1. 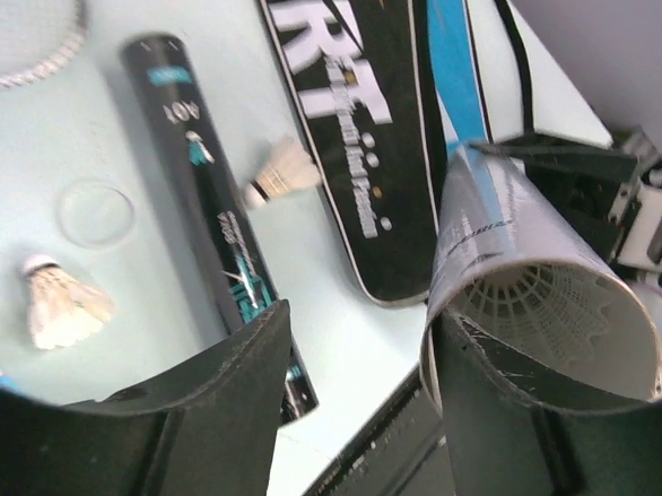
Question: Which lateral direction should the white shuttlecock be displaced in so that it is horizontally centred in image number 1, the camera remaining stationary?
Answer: Right.

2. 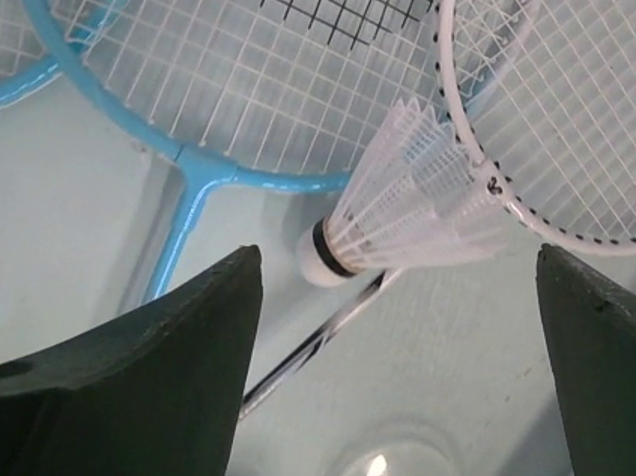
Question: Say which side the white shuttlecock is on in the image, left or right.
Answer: Right.

